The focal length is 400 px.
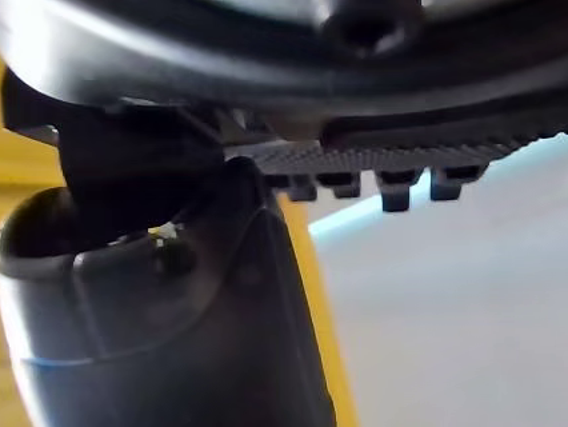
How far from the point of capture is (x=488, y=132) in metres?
0.065

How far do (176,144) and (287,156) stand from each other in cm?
2.4

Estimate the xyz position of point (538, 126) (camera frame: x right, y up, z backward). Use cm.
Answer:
(4.2, 1.5, -6.4)

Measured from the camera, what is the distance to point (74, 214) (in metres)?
0.066

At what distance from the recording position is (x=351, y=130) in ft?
0.231

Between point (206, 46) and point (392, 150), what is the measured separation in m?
0.041

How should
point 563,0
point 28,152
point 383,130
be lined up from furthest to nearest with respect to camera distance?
point 28,152, point 383,130, point 563,0

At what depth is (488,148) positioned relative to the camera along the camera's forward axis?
71 mm

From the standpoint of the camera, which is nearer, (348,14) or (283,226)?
(348,14)

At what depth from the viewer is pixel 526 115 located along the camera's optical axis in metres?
0.060

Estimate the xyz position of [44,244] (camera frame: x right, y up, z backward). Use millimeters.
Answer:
(-36, -5, -65)

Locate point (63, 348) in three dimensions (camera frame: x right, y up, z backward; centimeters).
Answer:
(-3.2, -2.0, -6.2)

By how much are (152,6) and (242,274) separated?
3.7 centimetres

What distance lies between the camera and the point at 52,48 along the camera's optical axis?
0.188ft

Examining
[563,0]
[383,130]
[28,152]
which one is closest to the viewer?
[563,0]

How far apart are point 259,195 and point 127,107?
0.94 inches

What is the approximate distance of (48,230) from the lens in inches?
2.61

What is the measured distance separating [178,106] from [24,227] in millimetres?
32

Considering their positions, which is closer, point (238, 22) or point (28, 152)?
point (238, 22)

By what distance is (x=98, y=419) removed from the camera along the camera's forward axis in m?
0.065

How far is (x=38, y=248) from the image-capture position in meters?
0.065

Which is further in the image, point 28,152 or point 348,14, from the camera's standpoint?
point 28,152

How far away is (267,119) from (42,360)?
0.165 feet
